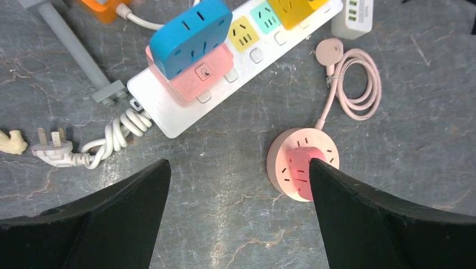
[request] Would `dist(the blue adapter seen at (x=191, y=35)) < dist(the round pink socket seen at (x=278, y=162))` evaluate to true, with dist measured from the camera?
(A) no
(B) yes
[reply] (B) yes
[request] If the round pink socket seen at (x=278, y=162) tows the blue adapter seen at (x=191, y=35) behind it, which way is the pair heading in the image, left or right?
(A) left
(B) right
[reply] (B) right
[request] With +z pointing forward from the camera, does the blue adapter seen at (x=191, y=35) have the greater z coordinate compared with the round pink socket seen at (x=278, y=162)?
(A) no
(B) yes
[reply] (A) no
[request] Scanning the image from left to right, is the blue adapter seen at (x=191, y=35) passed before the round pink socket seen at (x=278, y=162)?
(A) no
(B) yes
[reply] (B) yes
